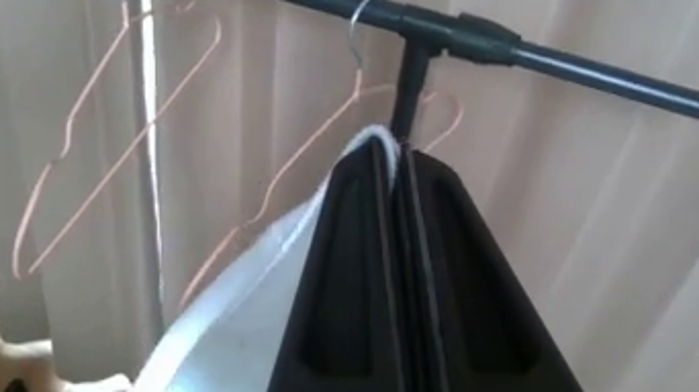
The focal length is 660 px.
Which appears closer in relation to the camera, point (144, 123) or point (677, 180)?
point (677, 180)

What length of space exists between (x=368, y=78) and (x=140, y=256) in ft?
1.898

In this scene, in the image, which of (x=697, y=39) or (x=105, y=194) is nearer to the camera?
(x=697, y=39)

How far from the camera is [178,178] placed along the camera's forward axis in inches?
41.08

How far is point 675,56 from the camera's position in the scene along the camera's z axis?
2.318 feet

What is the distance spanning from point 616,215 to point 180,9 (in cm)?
61.2

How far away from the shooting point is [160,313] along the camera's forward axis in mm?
1290

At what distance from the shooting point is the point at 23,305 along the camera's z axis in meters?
1.457

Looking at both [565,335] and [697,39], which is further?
[565,335]

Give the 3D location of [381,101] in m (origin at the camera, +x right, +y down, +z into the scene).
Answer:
(0.041, -0.124, 0.875)

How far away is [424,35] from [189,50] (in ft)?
1.636

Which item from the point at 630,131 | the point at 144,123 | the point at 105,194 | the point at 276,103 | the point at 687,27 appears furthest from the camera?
the point at 105,194

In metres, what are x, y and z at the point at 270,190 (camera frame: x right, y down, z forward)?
(-0.115, -0.008, 0.978)

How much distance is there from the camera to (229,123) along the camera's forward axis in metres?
0.992

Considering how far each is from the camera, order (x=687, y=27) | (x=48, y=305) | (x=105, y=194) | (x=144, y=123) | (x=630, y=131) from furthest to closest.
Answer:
(x=48, y=305) → (x=105, y=194) → (x=144, y=123) → (x=630, y=131) → (x=687, y=27)

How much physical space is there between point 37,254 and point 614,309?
3.323 feet

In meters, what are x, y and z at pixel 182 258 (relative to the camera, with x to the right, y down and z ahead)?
(-0.288, 0.108, 1.151)

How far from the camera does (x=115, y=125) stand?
1039 millimetres

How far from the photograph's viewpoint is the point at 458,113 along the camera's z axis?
0.820 meters

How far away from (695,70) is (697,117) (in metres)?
0.294

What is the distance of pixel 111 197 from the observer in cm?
115.1

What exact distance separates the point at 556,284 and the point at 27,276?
41.32 inches

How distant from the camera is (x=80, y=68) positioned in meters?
1.007
